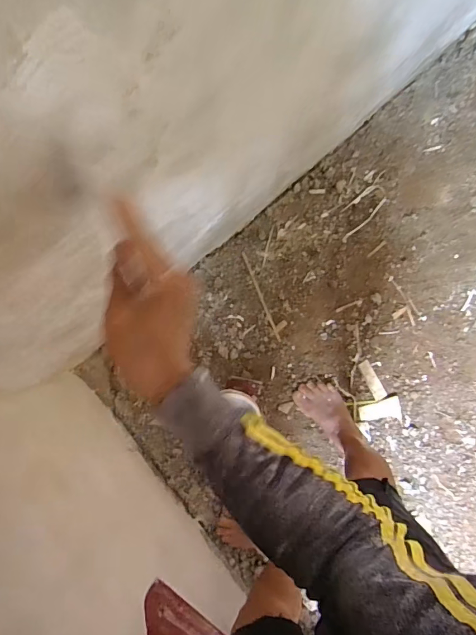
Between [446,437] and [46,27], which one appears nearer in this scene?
[46,27]

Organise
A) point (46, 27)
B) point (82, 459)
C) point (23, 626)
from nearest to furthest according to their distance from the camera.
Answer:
point (46, 27) → point (23, 626) → point (82, 459)

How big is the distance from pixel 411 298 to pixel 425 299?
0.042 metres

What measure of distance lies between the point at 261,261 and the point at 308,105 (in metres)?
0.511

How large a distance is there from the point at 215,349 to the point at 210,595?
1.974ft

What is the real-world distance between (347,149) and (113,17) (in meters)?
0.985

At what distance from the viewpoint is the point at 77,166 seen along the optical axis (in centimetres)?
34.1

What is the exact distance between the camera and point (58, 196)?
0.354m

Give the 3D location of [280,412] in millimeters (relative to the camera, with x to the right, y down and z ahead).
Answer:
(120, 272, 1152)

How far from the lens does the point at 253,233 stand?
1138mm

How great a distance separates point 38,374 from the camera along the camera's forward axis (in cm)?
80.3

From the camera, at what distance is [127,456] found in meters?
0.974

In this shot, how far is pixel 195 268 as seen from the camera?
3.656ft

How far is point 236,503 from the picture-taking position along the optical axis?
0.349 meters

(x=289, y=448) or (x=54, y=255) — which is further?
(x=54, y=255)

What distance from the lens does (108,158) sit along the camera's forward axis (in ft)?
1.202

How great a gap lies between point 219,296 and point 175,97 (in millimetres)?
780

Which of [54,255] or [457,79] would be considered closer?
[54,255]

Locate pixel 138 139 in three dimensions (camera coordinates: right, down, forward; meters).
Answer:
(-0.085, -0.150, 0.378)

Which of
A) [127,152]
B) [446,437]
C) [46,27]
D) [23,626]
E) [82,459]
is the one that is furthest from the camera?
[446,437]

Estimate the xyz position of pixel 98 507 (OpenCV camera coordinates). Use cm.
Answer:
(-25.2, 34.5, 72.2)

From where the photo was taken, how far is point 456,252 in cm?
116.6

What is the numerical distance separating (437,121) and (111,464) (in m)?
1.181
